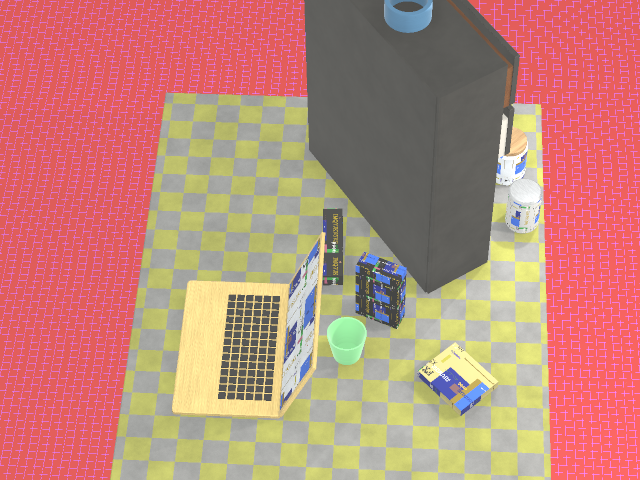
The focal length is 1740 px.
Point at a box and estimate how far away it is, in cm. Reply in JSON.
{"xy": [380, 290], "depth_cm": 362.7}
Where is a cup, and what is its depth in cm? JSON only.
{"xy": [346, 339], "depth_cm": 368.4}
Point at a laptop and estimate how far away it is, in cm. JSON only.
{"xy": [249, 343], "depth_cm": 368.2}
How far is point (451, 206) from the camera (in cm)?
356.0
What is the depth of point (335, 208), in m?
3.863
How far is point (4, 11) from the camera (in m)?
5.533
